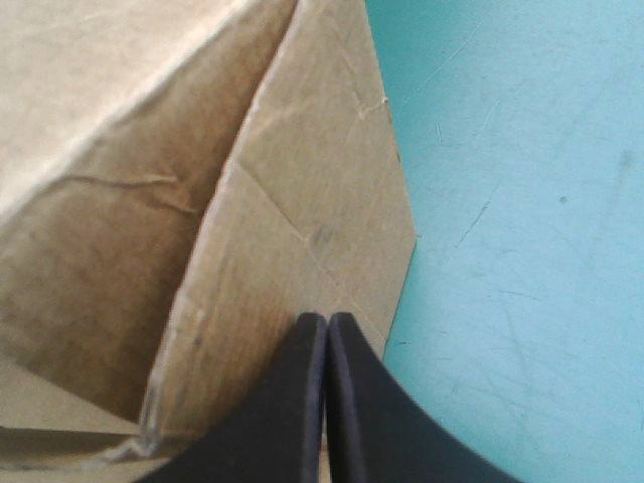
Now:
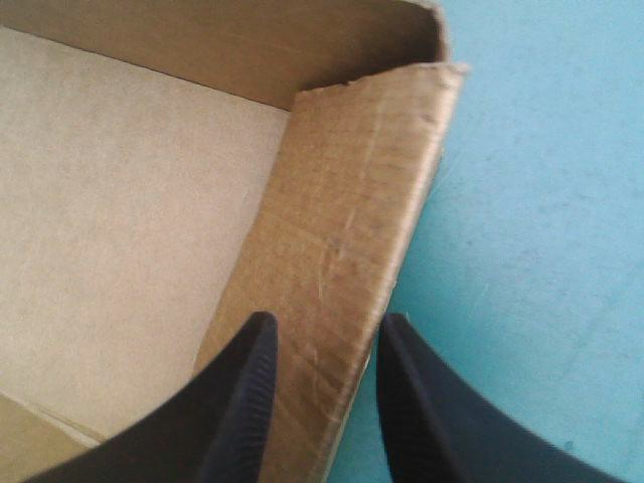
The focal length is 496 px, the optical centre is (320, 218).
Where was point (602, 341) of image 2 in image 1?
[583, 132]
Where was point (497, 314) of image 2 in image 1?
[504, 121]
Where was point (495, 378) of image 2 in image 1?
[503, 162]
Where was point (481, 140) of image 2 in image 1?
[490, 18]
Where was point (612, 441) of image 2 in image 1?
[596, 198]
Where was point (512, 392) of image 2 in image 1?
[516, 170]
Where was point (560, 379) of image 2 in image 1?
[553, 159]
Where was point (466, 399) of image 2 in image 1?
on the gripper
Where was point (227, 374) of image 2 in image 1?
on the gripper
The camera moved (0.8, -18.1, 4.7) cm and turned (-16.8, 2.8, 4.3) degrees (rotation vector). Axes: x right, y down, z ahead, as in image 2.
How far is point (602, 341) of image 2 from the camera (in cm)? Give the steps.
Same point in image 1: (583, 132)
Lens distortion: small
Corrected for the turn = (583, 132) rotated by (16.8, -2.8, -4.3) degrees = (565, -47)
Disparity in y = -47 − 341 = -388 px
Pixels from centre = -47 − 218 = -265 px
Depth = (focal length × move down − pixels from centre × move ahead) / disparity = (496 × (-18.1) − (-265) × 4.7) / (-388) = (-8977.6 − (-1245.5)) / (-388) = -7732.1 / (-388) = 19.9 cm
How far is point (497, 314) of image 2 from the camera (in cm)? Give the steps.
Same point in image 1: (504, 121)
Lens distortion: small
Corrected for the turn = (504, 121) rotated by (16.8, -2.8, -4.3) degrees = (482, -56)
Disparity in y = -56 − 314 = -370 px
Pixels from centre = -56 − 218 = -274 px
Depth = (focal length × move down − pixels from centre × move ahead) / disparity = (496 × (-18.1) − (-274) × 4.7) / (-370) = (-8977.6 − (-1287.8)) / (-370) = -7689.8 / (-370) = 20.8 cm
